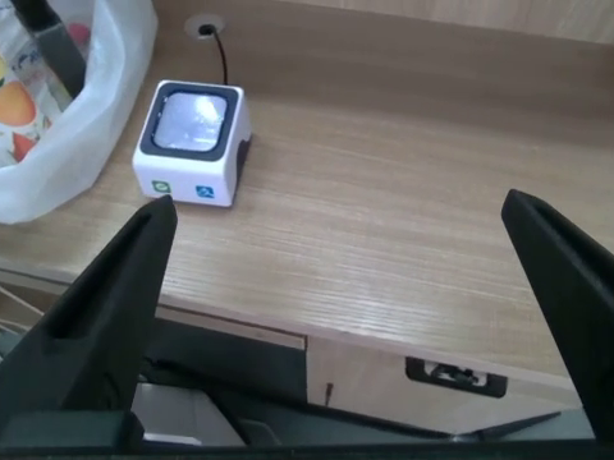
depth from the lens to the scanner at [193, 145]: 15 in
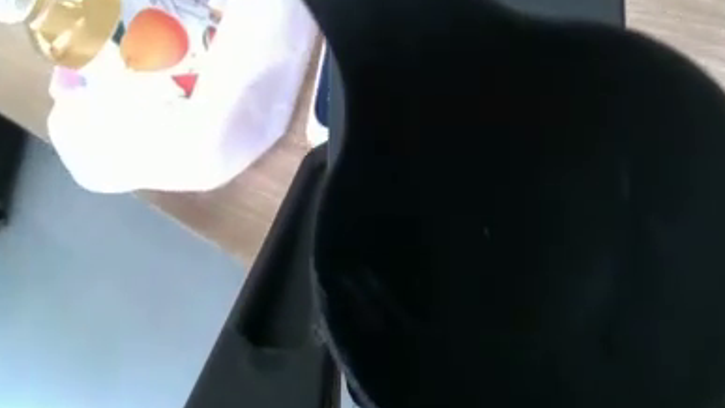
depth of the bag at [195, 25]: 15 in
